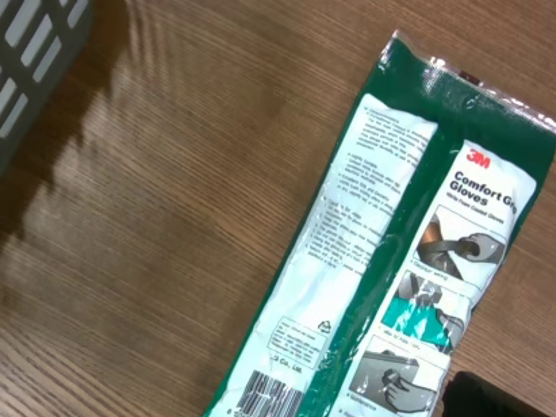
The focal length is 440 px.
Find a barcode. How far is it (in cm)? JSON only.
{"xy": [269, 401], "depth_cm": 26.8}
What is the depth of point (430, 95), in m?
0.29
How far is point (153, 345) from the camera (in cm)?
28.4
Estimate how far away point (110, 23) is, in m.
0.30
